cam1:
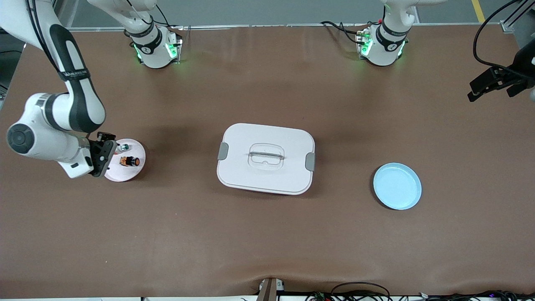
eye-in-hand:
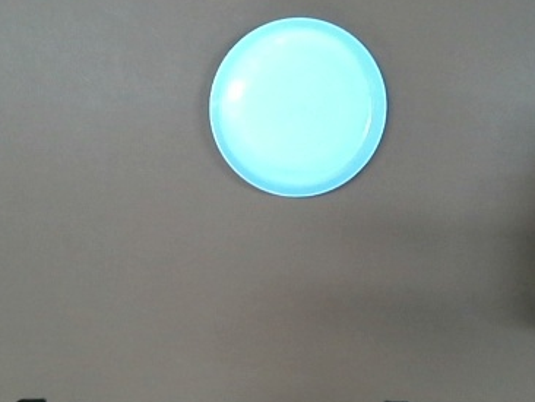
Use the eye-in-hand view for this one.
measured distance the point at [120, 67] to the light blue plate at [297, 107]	20 cm
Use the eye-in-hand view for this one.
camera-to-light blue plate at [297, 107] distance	61 cm
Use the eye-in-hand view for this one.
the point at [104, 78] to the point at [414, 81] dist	33 cm
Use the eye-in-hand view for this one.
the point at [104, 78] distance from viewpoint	62 cm
